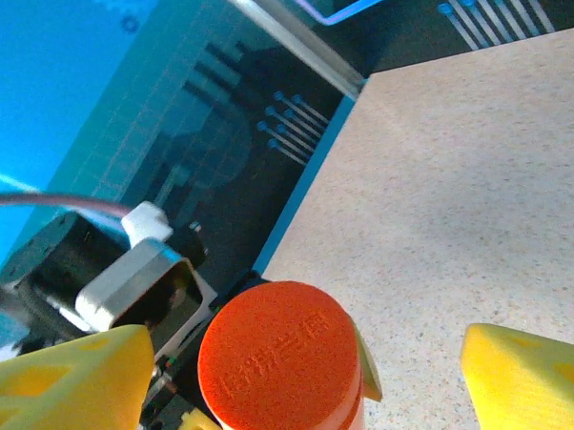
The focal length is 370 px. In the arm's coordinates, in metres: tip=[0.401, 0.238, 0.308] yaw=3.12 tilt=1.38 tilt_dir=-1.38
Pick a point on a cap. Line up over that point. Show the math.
Cap: at (280, 354)
Going straight down, the gripper lands at: (364, 369)
Gap right in the picture ≈ -0.017 m
Gap up in the picture ≈ 0.005 m
Picture right, in the arm's axes = (cos(yaw), sin(yaw)) = (cos(3.12), sin(3.12)) = (-1.000, 0.022)
Picture up, in the arm's axes = (-sin(yaw), cos(yaw)) = (-0.022, -1.000)
Move = gap right × picture right + gap up × picture up = -0.017 × (-1.000, 0.022) + 0.005 × (-0.022, -1.000) = (0.017, -0.005) m
Goal = tip + move = (0.401, 0.238) + (0.017, -0.005) = (0.418, 0.233) m
Length of the move = √(0.017² + (-0.005)²) = 0.018 m
Lined up before the move (within 0.02 m)? 0.018 < 0.02, so yes
